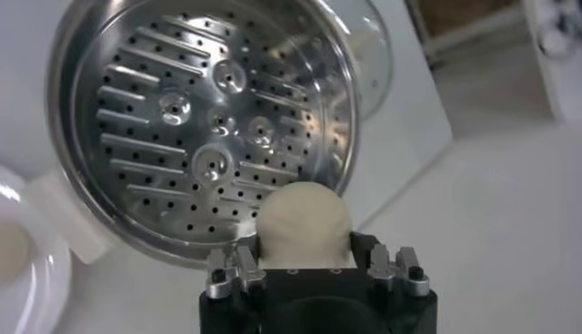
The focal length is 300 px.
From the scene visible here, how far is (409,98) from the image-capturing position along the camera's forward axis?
674 millimetres

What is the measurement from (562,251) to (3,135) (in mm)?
696

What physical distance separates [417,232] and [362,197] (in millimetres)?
133

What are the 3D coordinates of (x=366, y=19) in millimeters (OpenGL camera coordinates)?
(151, 314, -623)

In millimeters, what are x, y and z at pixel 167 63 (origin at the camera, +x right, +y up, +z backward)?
(-134, 113, -317)

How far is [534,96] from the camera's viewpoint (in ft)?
2.53

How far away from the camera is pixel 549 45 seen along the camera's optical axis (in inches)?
22.42

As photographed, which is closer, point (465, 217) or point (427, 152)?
point (465, 217)

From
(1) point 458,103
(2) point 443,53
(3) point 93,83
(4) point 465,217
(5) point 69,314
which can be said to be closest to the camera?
(3) point 93,83

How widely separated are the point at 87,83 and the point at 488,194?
59.4cm

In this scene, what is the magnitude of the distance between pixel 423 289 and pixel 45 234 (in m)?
0.43

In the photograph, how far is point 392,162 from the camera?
2.128 ft

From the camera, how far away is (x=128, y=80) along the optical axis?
30.0 cm

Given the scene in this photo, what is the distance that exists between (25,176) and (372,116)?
0.57 metres

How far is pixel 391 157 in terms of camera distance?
648 millimetres

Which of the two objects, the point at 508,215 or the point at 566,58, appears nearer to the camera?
the point at 508,215

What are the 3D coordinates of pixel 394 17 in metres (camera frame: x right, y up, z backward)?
(0.219, 0.336, -0.658)

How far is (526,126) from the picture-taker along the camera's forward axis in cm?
66.7

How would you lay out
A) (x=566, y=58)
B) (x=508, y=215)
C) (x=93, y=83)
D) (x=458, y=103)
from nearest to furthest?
1. (x=93, y=83)
2. (x=508, y=215)
3. (x=566, y=58)
4. (x=458, y=103)

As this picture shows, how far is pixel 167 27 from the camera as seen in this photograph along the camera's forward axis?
12.48 inches

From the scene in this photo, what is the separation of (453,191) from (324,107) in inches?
13.54

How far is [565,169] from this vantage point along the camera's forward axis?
48.8 cm

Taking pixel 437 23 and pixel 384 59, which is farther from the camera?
pixel 437 23
